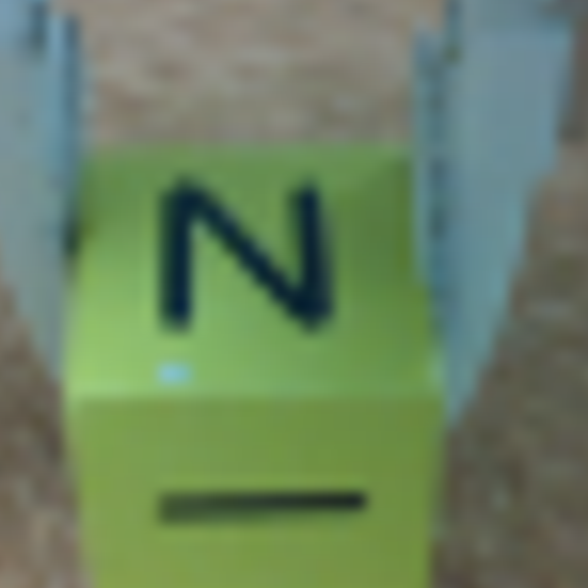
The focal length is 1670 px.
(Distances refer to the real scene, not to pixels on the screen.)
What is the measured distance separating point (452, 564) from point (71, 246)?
0.268 ft

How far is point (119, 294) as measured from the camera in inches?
6.58

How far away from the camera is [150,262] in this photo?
170mm

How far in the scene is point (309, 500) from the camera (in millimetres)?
176

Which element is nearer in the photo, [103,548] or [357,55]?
[103,548]

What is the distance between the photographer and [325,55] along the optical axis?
297 millimetres

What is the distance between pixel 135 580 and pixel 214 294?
3.8cm

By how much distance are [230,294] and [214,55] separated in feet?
0.446

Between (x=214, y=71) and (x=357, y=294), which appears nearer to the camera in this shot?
(x=357, y=294)

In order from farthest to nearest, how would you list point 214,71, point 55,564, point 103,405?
point 214,71 → point 55,564 → point 103,405

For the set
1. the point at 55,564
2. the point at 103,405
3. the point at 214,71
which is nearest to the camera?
the point at 103,405

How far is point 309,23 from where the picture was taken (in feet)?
0.992

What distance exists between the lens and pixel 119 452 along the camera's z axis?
0.549ft

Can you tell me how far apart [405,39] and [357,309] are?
14.1cm

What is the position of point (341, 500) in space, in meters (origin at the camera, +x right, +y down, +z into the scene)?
(0.005, 0.022, 0.177)

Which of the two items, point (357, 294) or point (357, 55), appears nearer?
point (357, 294)

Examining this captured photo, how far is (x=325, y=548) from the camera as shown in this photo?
182mm

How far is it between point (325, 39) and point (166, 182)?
0.424ft

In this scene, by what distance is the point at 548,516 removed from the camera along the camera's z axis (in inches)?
9.07

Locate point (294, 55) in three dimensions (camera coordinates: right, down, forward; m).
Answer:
(0.000, -0.042, 0.297)

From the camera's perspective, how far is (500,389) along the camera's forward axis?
0.245 m

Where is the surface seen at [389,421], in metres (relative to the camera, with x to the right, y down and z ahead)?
(0.009, 0.013, 0.164)

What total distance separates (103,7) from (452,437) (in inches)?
4.48
